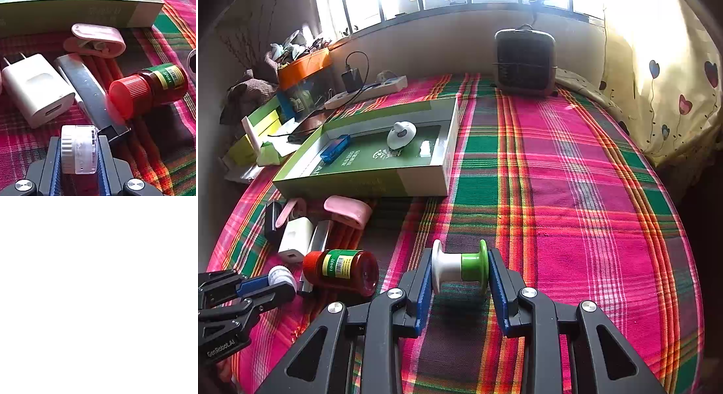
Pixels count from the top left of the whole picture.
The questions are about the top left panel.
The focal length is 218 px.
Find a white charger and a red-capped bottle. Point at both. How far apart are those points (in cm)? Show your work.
White charger: at (38, 89), depth ≈ 12.7 cm
Red-capped bottle: at (147, 85), depth ≈ 13.6 cm
Difference in the image plane ≈ 6.8 cm
Depth difference = 13.6 − 12.7 = 0.9 cm
Straight-line distance = √(difference in the image plane² + depth difference²) = √(6.8² + 0.9²) = 6.9 cm
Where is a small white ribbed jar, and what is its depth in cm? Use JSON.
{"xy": [78, 148], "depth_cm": 10.3}
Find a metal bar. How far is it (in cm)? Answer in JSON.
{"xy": [89, 90], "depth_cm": 14.8}
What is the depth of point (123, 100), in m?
0.135
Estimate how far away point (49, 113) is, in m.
0.130
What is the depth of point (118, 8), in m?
0.189
